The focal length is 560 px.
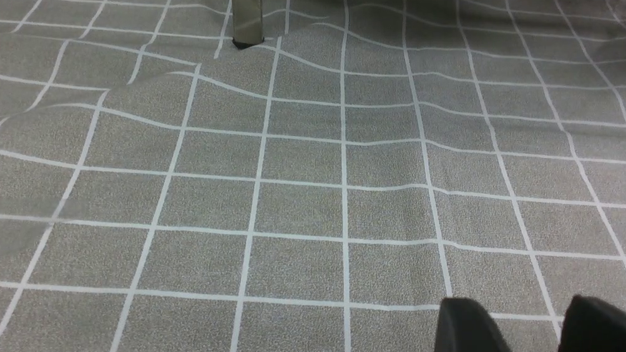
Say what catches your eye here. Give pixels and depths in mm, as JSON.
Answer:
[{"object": "rack leg", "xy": [248, 9], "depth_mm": 385}]

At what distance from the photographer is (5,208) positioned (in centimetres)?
27.6

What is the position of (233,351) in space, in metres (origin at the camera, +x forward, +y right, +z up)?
(0.231, -0.033, -0.073)

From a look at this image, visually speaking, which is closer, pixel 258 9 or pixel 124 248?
pixel 124 248

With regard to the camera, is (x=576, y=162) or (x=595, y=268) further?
(x=576, y=162)

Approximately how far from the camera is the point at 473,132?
35.5cm

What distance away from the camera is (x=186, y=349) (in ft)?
0.754

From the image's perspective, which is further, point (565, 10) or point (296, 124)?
point (565, 10)

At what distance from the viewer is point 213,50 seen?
400mm

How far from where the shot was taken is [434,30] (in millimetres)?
444

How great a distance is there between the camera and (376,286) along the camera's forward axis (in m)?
0.260

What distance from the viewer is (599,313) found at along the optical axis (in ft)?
0.349

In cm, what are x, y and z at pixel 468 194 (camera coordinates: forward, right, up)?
(31.2, 8.6, -1.0)

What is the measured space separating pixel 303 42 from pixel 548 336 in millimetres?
256

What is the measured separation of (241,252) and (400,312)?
0.080 m

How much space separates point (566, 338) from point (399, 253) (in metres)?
0.165

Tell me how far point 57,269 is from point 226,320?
82 millimetres

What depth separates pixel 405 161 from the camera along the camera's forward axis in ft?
1.067
